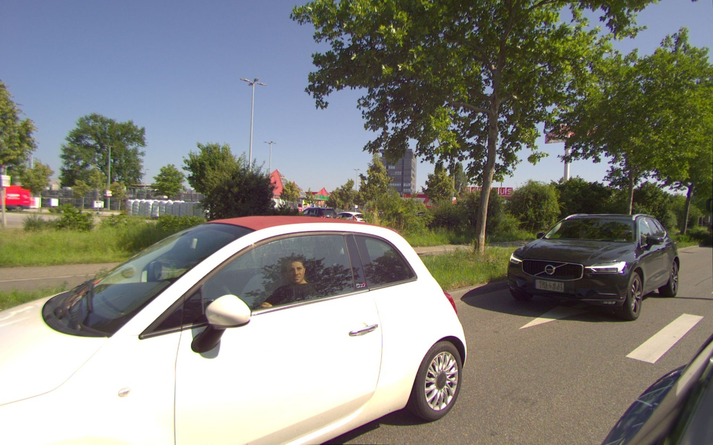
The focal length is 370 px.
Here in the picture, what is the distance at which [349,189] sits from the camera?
48570 mm

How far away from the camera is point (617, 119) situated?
18224mm

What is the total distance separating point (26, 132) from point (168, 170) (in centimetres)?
4290

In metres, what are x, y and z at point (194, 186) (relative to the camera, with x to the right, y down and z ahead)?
(-14.39, -2.82, 33.73)

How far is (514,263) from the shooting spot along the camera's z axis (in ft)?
20.9

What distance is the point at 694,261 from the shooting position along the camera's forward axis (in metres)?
13.7

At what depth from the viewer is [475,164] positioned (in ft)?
43.2

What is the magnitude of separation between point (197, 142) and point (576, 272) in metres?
34.1

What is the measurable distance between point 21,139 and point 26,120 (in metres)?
0.95

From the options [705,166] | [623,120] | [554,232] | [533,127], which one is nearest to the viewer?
[554,232]

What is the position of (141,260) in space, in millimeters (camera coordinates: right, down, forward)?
(-1561, 305, 2741)

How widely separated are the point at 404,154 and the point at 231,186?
22.3 feet

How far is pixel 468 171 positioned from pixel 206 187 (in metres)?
9.76

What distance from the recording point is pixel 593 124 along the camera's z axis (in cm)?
2203

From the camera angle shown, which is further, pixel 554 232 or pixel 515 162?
pixel 515 162

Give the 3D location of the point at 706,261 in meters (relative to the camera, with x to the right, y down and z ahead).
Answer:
(13.42, 1.58, 13.95)

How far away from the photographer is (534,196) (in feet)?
90.7

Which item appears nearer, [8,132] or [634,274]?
[634,274]

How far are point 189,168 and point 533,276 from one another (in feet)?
108

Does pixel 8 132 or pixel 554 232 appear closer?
pixel 554 232

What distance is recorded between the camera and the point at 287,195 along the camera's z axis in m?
51.6

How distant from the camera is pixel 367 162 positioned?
2879 cm

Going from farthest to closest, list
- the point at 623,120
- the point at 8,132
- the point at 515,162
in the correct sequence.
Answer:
the point at 623,120 > the point at 8,132 > the point at 515,162
